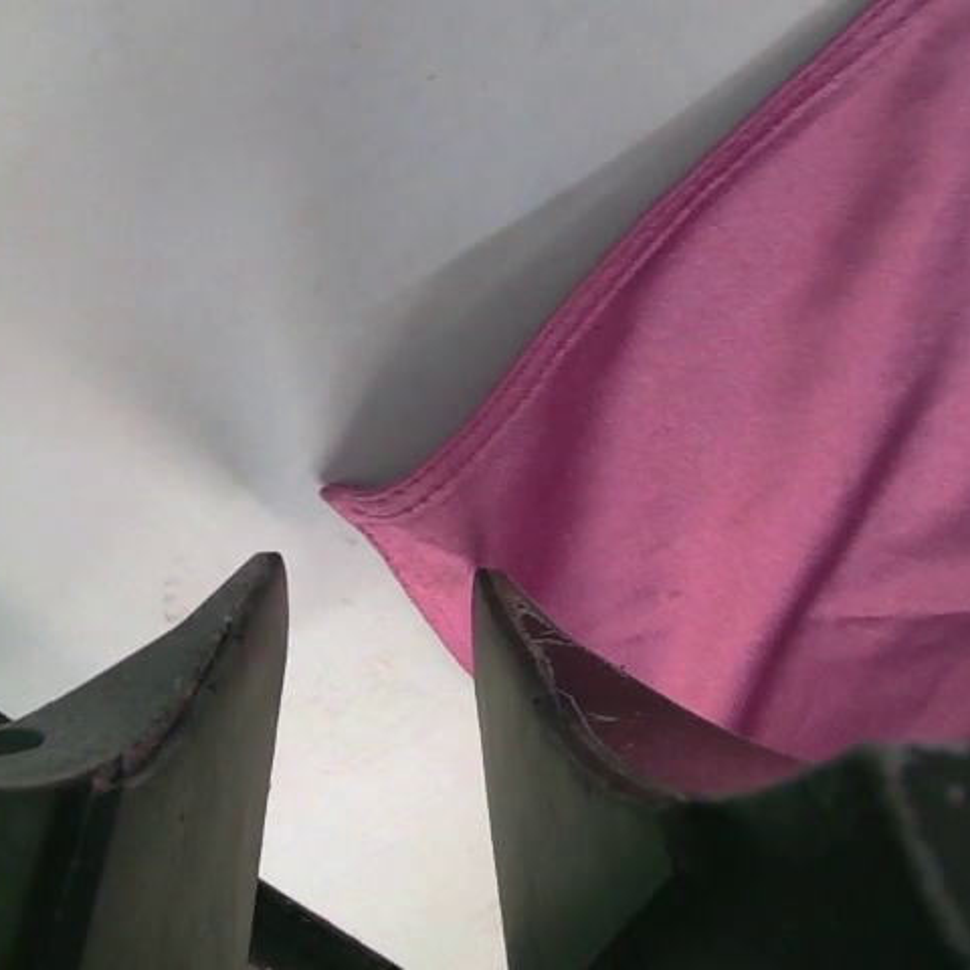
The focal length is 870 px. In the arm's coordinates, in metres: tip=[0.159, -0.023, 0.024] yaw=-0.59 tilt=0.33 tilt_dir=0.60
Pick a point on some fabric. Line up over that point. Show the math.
Fabric: pixel (839, 465)
Going straight down, the gripper lands at: (362, 538)
Gap right in the image: about 0.092 m
Gap up in the image: about 0.010 m
Image right, in the arm's axes = (cos(yaw), sin(yaw)) = (cos(-0.59), sin(-0.59)) = (0.831, -0.556)
Image up, in the arm's axes = (-sin(yaw), cos(yaw)) = (0.556, 0.831)
Move = gap right * image right + gap up * image up = 0.092 * (0.831, -0.556) + 0.010 * (0.556, 0.831) = (0.082, -0.043) m
Goal = tip + move = (0.159, -0.023) + (0.082, -0.043) = (0.241, -0.066) m
Distance to move = sqrt(0.082^2 + (-0.043)^2) = 0.093 m
Lined up before moving (within 0.02 m)? 0.093 >= 0.02, so no
